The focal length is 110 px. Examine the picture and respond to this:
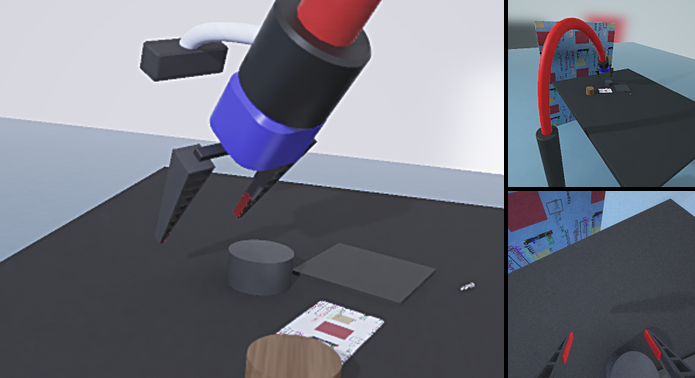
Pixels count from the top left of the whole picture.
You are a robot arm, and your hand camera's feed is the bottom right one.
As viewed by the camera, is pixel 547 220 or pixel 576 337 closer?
pixel 576 337

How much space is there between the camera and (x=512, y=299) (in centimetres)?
15.8

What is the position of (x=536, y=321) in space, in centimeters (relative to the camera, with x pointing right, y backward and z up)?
(-9.1, -15.1, -5.2)

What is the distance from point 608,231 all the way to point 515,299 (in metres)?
0.212

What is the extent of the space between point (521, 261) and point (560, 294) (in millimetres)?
487

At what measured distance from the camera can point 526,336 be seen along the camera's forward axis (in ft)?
0.469

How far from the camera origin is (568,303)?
6.53 inches

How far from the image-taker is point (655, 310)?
17.9 centimetres

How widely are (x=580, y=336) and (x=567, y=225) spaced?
53.1cm

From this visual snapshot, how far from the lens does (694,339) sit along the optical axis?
0.169m

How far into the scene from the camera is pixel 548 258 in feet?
0.627

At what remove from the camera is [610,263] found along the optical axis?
203 millimetres

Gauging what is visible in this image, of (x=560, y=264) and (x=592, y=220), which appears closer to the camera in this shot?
(x=560, y=264)

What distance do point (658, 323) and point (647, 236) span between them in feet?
0.611

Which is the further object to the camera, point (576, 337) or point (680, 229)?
point (680, 229)

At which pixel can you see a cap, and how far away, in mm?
[630,365], 120 mm

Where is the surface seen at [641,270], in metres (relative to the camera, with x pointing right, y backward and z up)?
(0.076, -0.206, 0.027)

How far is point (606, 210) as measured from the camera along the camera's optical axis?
134.4 cm
